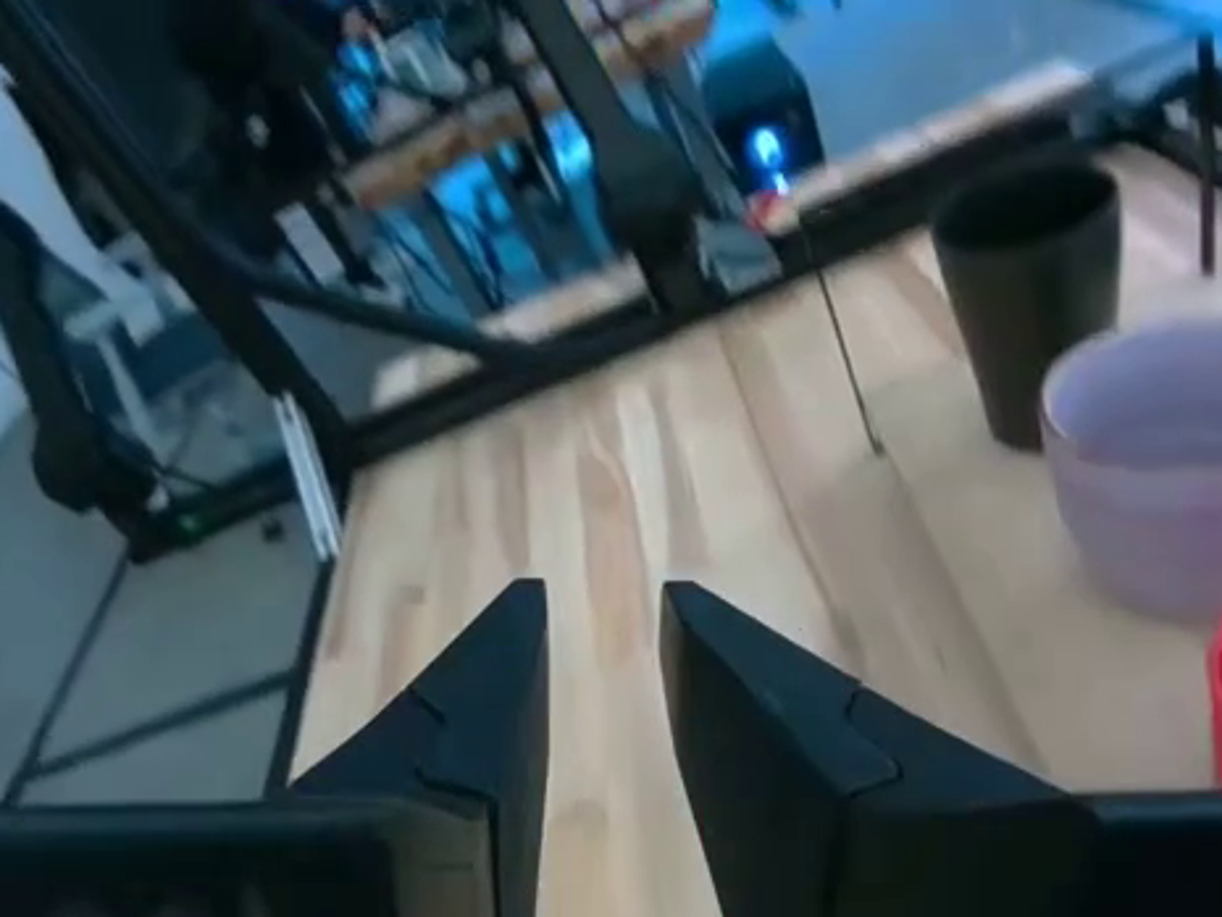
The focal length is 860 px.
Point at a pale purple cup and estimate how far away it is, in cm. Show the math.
Location: (1186, 403)
Opposite edges: (1187, 321), (1187, 618)
Apparent span = 618 - 321 = 297 px
True span: about 11.8 cm
Distance from the camera = focal length * true span / apparent span = 860 * 11.8 / 297 = 34.2 cm
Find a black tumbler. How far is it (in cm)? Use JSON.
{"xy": [1063, 271], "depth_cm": 37.1}
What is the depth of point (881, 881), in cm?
5.6
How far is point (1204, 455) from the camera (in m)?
0.363
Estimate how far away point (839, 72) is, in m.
3.282
